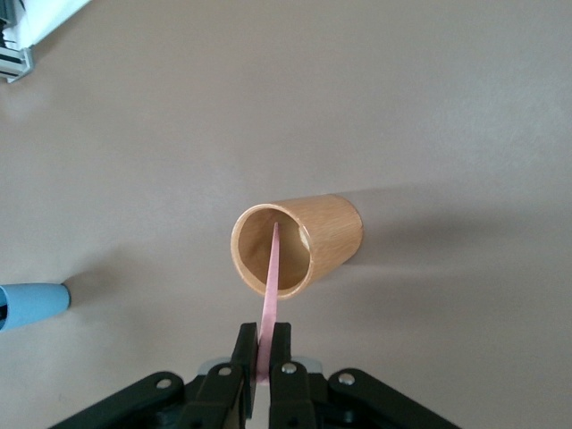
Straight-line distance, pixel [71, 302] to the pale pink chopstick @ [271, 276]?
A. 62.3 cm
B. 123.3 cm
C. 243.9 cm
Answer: A. 62.3 cm
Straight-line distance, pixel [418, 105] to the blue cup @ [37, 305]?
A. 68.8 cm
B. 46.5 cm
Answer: A. 68.8 cm
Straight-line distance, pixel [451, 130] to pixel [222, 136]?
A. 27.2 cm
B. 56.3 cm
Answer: A. 27.2 cm
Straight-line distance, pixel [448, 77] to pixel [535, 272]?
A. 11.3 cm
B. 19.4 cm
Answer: B. 19.4 cm
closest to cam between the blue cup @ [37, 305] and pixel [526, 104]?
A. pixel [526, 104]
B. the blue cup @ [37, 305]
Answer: A. pixel [526, 104]
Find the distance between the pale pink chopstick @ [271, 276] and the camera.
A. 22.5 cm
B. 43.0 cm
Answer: A. 22.5 cm
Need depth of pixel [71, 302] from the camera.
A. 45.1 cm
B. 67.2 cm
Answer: B. 67.2 cm
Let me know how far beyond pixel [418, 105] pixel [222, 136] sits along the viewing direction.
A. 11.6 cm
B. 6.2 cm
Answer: A. 11.6 cm
